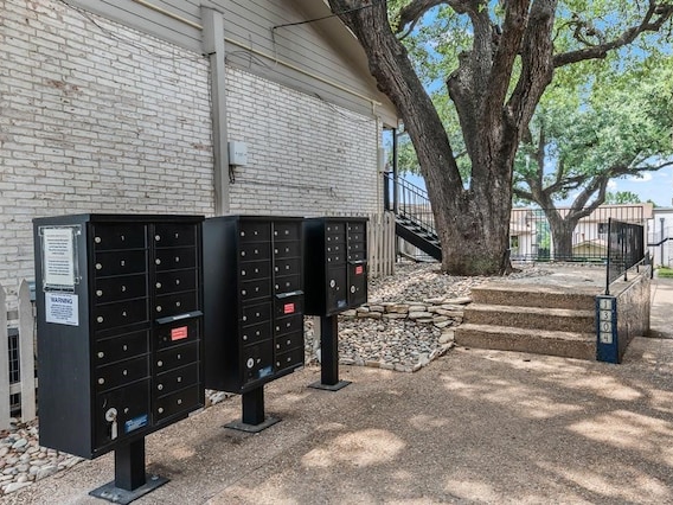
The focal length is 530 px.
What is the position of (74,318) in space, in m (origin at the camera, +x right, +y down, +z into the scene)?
(-1.24, 0.31, 2.53)

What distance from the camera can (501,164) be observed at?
8.47 meters

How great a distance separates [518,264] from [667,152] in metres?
10.2

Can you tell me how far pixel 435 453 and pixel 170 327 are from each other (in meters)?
1.77

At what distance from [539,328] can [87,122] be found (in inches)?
217

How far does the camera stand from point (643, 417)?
152 inches

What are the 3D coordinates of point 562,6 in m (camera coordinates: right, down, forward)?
(5.17, -5.63, 12.19)

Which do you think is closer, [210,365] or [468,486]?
[468,486]

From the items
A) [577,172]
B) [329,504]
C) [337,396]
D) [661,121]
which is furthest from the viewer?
[577,172]

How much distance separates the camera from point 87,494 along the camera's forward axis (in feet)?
9.39

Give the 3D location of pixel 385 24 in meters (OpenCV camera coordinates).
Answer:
(0.76, -3.52, 8.22)

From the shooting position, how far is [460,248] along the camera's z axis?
336 inches

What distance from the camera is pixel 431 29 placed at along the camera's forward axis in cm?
1288

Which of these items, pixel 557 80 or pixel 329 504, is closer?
pixel 329 504

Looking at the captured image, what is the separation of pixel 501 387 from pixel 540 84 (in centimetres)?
553

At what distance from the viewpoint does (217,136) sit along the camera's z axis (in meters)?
7.45

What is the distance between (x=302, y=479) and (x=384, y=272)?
7.00m

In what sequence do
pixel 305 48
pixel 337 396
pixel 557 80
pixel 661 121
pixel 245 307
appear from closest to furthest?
pixel 245 307
pixel 337 396
pixel 305 48
pixel 557 80
pixel 661 121

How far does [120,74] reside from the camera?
619 cm

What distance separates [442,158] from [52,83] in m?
5.59

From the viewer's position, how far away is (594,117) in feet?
62.0

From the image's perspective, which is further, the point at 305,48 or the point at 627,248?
the point at 305,48

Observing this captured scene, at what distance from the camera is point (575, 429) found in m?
3.65
